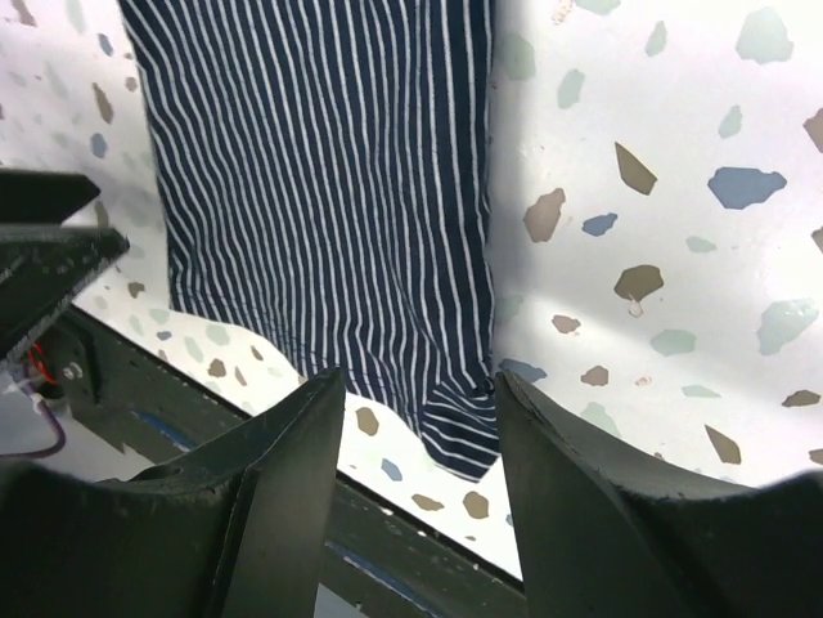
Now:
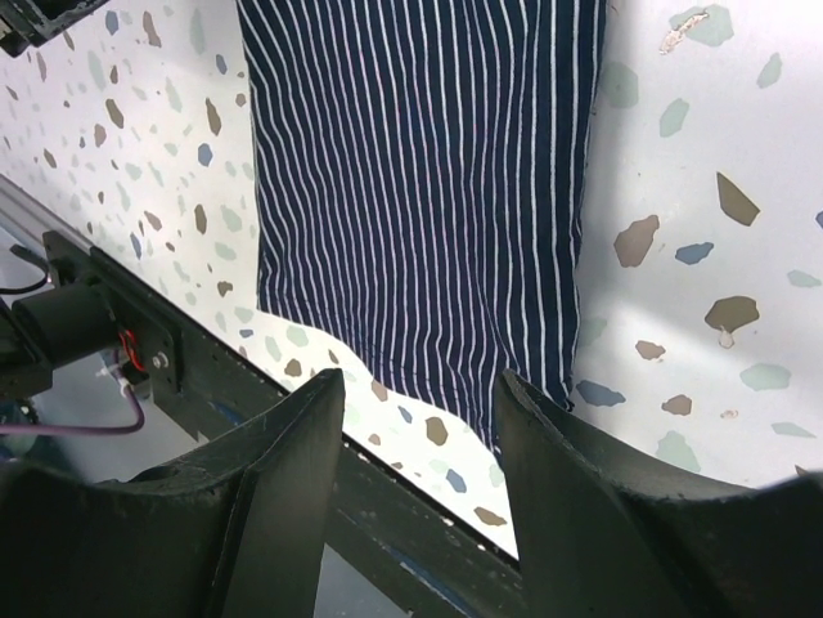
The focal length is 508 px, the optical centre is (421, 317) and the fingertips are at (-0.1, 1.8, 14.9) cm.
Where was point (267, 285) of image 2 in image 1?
[178, 283]
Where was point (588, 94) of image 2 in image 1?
[483, 67]
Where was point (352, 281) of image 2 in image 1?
[268, 273]
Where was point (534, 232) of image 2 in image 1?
[441, 211]
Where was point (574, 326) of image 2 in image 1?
[488, 305]
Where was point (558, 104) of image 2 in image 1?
[454, 78]
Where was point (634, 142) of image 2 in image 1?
[535, 114]
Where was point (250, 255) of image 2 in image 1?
[158, 252]
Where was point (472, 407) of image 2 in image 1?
[398, 394]
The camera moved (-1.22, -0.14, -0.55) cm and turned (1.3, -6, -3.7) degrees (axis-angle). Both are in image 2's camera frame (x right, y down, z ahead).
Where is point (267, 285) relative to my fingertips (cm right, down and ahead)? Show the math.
In image 1: (178, 283)
Lens distortion: small
With the camera's turn undone = (178, 283) rotated by (-1.3, 6, 3.7) degrees = (243, 283)
Shift in x = 243 - 267 = -24 px
Pixels from centre = 243 - 421 = -178 px
Depth = (focal length * move right - pixels from centre * move ahead) / shift = (508 * (-1.22) - (-178) * (-0.55)) / (-24) = (-619.76 - 97.9) / (-24) = -717.66 / (-24) = 29.9 cm
Right of the camera = (x - centre x) * depth / focal length = (267 - 421) * 29.9 / 508 = -9.1 cm
Down from the camera = (y - centre y) * depth / focal length = (285 - 317) * 29.9 / 508 = -1.9 cm
Offset = (right, down, depth) - fingertips = (-9.1, -1.9, 29.9) - (-0.1, 1.8, 14.9) = (-9.0, -3.7, 15.0) cm
If I closed now, would that point be between the fingertips? no
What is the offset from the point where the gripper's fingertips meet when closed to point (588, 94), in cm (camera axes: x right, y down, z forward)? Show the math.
In image 1: (483, 67)
Lens distortion: small
With the camera's turn undone = (483, 67) rotated by (-1.3, 6, 3.7) degrees = (553, 83)
Shift in x = 553 - 588 = -35 px
Pixels from centre = 553 - 421 = 132 px
Depth = (focal length * move right - pixels from centre * move ahead) / shift = (508 * (-1.22) - 132 * (-0.55)) / (-35) = (-619.76 - (-72.6)) / (-35) = -547.16 / (-35) = 15.6 cm
Right of the camera = (x - centre x) * depth / focal length = (588 - 421) * 15.6 / 508 = 5.1 cm
Down from the camera = (y - centre y) * depth / focal length = (94 - 317) * 15.6 / 508 = -6.8 cm
Offset = (right, down, depth) - fingertips = (5.1, -6.8, 15.6) - (-0.1, 1.8, 14.9) = (5.2, -8.6, 0.7) cm
If I closed now, would that point be between the fingertips? no
